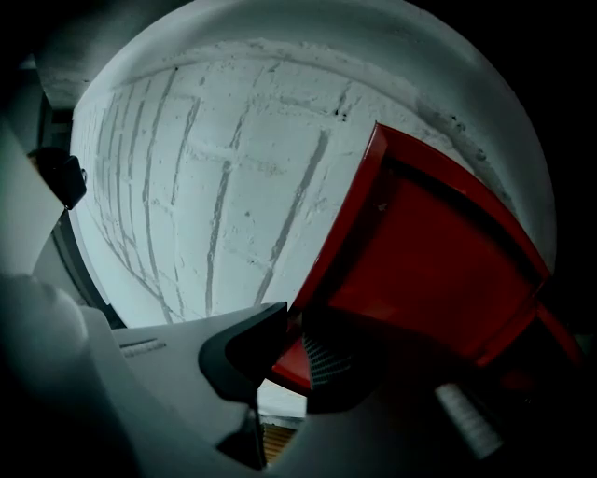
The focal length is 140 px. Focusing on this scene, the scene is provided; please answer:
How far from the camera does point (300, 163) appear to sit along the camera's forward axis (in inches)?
3.36

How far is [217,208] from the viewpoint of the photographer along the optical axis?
10.9cm

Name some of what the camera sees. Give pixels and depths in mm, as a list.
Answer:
- white brick wall [215, 187]: 102 mm

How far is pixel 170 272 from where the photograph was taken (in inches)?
6.45

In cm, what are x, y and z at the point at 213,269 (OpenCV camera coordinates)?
(-9.3, 3.5, 13.7)

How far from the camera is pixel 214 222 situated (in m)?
0.115

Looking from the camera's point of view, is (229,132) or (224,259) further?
(224,259)

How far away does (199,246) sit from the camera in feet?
0.426

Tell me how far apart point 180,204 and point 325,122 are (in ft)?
0.484

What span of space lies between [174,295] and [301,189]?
0.887ft

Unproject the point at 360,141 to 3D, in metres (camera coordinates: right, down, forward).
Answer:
(0.037, -0.058, 0.073)

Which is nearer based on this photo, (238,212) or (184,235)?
(238,212)

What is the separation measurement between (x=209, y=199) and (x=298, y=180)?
79 mm

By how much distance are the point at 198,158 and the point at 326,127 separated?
0.342ft

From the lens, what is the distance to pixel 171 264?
6.13 inches

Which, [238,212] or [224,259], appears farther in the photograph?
[224,259]

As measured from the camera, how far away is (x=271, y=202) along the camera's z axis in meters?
0.099

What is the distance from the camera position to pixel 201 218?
0.382ft
